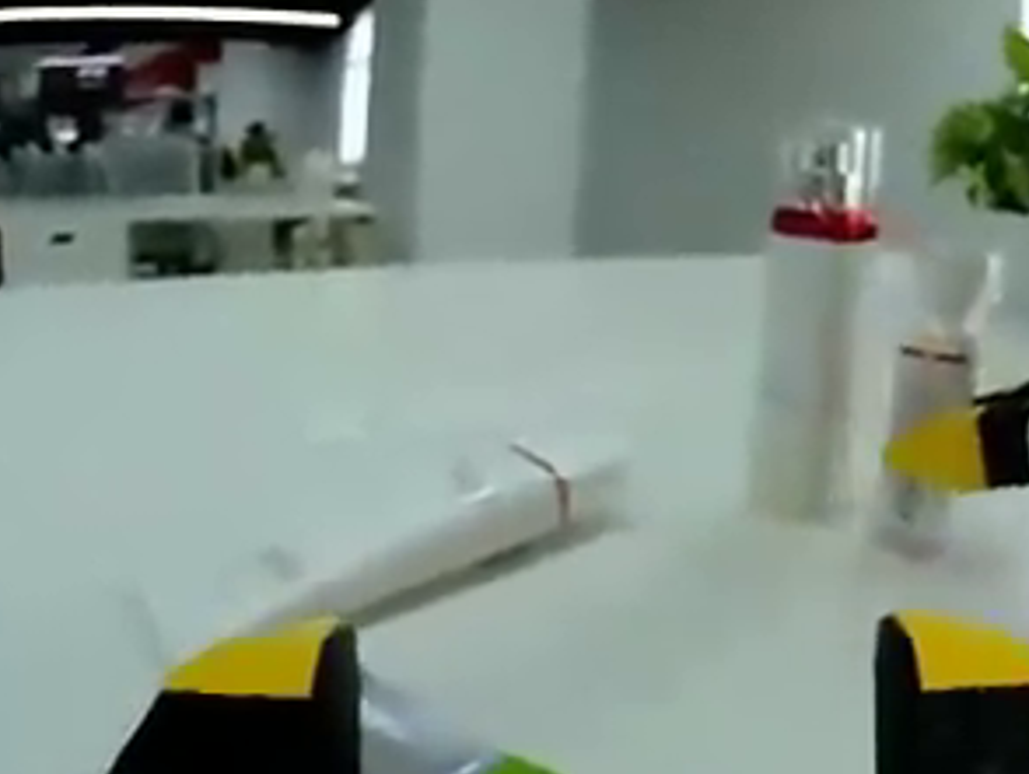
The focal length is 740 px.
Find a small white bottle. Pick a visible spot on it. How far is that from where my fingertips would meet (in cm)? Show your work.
Where the fingertips would meet: at (586, 574), depth ≈ 12.4 cm
Small white bottle: at (824, 229), depth ≈ 28.6 cm
Forward = object depth − fingertip depth = 28.6 − 12.4 = 16.2 cm
Right of the fingertips ≈ 9.1 cm
Down from the fingertips ≈ -7.4 cm
Straight-line distance = √(forward² + right² + down²) = √(16.2² + 9.1² + (-7.4)²) = 20.0 cm
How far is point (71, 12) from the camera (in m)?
3.787
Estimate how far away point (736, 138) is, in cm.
318.5
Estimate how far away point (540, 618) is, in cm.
22.3
